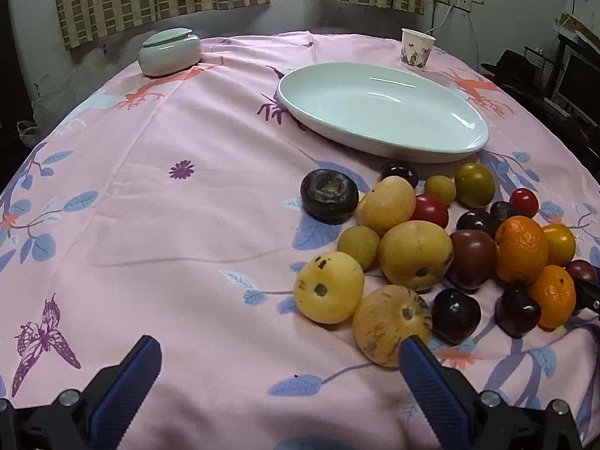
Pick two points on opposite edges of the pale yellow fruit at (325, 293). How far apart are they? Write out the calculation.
Physical size ~ 3.9 cm
Opposite edges: (310, 319), (348, 254)
Size in pixels = sqrt((348 - 310)**2 + (319 - 254)**2) = 75 px
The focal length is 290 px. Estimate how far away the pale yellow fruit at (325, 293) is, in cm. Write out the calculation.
Depth = focal length * physical size / size in pixels = 290 * 3.9 / 75 = 15.1 cm
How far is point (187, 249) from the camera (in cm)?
19.5
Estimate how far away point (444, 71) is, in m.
0.45
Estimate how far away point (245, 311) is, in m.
0.16
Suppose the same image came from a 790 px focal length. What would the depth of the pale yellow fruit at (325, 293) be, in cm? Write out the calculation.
Depth = focal length * physical size / size in pixels = 790 * 3.9 / 75 = 41.1 cm
